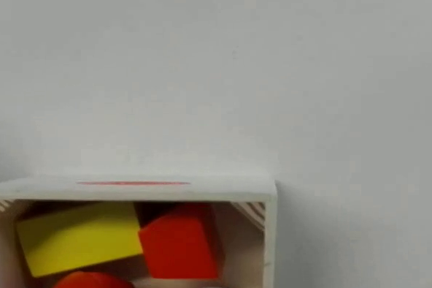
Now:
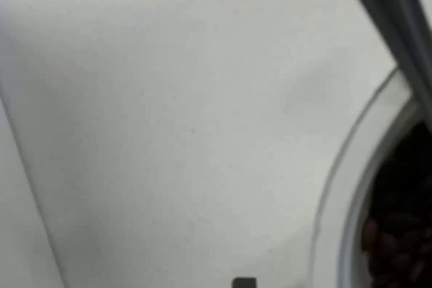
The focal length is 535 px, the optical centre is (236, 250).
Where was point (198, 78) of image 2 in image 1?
[392, 260]
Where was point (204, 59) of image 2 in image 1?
[399, 251]
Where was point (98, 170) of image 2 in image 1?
out of view
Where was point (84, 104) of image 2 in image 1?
[321, 257]
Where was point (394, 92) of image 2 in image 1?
out of view
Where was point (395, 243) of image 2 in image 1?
out of view
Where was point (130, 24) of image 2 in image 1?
[363, 222]
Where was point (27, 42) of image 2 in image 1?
[301, 217]
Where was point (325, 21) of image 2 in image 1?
out of view
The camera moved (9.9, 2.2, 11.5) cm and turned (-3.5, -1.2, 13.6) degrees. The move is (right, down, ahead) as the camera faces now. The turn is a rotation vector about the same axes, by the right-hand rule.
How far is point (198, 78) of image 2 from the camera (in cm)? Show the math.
Same point in image 1: (392, 260)
Lens distortion: small
Corrected for the turn = (392, 260) rotated by (3.5, 1.2, -13.6) degrees = (399, 189)
Shift in x = 399 - 198 = 201 px
Pixels from centre = 399 - 236 = 163 px
Depth = (focal length × move right - pixels from centre × move ahead) / shift = (535 × 9.9 - 163 × 11.5) / 201 = (5296.5 - 1874.5) / 201 = 3422 / 201 = 17.0 cm
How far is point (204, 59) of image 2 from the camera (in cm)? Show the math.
Same point in image 1: (399, 251)
Lens distortion: small
Corrected for the turn = (399, 251) rotated by (3.5, 1.2, -13.6) degrees = (404, 178)
Shift in x = 404 - 204 = 200 px
Pixels from centre = 404 - 236 = 168 px
Depth = (focal length × move right - pixels from centre × move ahead) / shift = (535 × 9.9 - 168 × 11.5) / 200 = (5296.5 - 1932) / 200 = 3364.5 / 200 = 16.8 cm
